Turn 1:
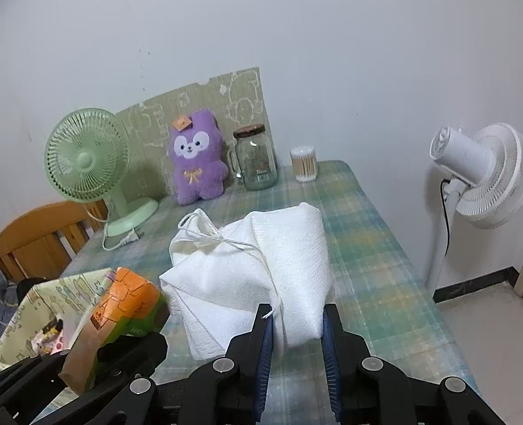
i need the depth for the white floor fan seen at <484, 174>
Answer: I'd estimate 18.8 inches.
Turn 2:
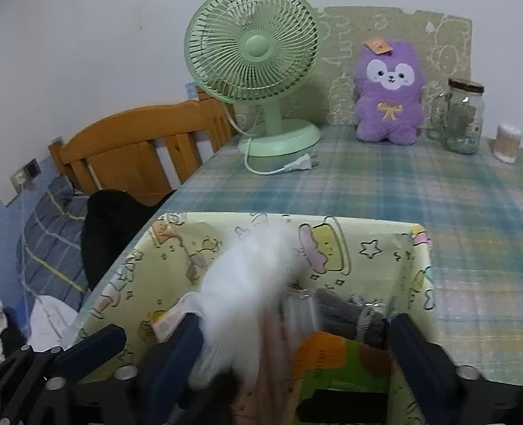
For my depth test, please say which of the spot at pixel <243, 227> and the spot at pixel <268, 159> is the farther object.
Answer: That's the spot at pixel <268, 159>.
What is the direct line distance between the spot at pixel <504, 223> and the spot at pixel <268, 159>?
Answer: Roughly 15.7 inches.
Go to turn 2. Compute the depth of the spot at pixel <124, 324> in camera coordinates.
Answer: Somewhere near 6.3 inches.
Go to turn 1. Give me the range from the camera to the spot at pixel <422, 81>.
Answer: Maybe 22.7 inches.
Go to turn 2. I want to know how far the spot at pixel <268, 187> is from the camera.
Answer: Roughly 16.1 inches.
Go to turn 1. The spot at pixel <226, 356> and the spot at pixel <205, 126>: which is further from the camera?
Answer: The spot at pixel <205, 126>, by depth.
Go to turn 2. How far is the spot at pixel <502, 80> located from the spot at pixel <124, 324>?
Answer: About 28.9 inches apart.
